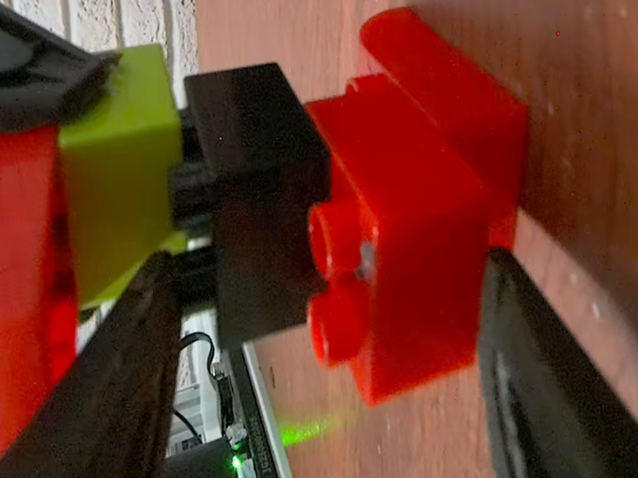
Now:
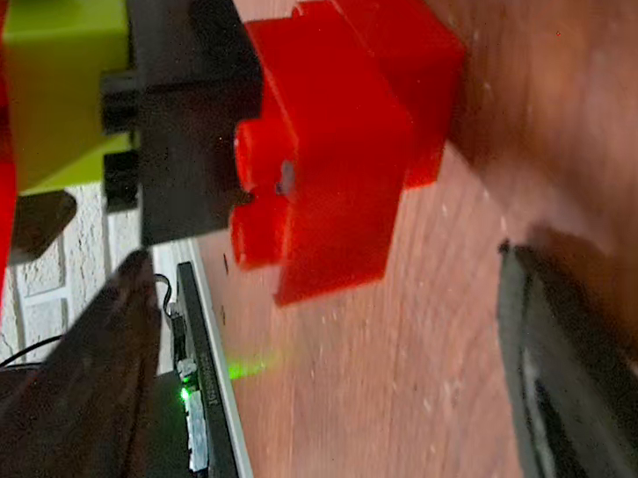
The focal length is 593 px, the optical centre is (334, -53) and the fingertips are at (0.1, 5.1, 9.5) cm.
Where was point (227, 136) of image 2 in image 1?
[300, 222]
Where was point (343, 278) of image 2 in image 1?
[435, 365]
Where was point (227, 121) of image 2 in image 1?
[298, 207]
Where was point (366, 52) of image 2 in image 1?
[431, 125]
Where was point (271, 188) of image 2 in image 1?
[352, 273]
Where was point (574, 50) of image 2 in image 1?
out of view
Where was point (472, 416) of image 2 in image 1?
out of view
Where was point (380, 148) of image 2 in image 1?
[459, 224]
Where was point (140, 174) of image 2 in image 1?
[217, 270]
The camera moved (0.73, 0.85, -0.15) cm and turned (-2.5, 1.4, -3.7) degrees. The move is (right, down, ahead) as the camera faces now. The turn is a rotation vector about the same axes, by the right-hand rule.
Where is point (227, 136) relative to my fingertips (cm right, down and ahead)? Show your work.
Match in image 1: (300, 222)
Lens distortion: small, but non-square pixels can throw off triangulation
Estimated depth: about 10.0 cm
Right of the camera: about -1.8 cm
Down from the camera: about 3.0 cm
From the fingertips = (right, down, depth) - fingertips = (-1.8, 3.0, 10.0) - (0.1, 5.1, 9.5) = (-1.9, -2.1, 0.5) cm
Between the fingers? maybe
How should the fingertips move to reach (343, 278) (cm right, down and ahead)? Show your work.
Match in image 1: (435, 365)
Lens distortion: small
Corrected for the turn = (435, 365) rotated by (2.5, -1.4, 3.7) degrees = (392, 331)
Disparity in y = 331 - 278 = 53 px
Pixels from centre = 331 - (-53) = 384 px
Depth = (focal length * move down - pixels from centre * move ahead) / disparity = (593 * 0.85 - 384 * (-0.15)) / 53 = (504.05 - (-57.6)) / 53 = 561.65 / 53 = 10.6 cm
Right of the camera: about 0.2 cm
Down from the camera: about 5.5 cm
From the fingertips = (right, down, depth) - fingertips = (0.2, 5.5, 10.6) - (0.1, 5.1, 9.5) = (0.1, 0.4, 1.1) cm
Between the fingers? maybe
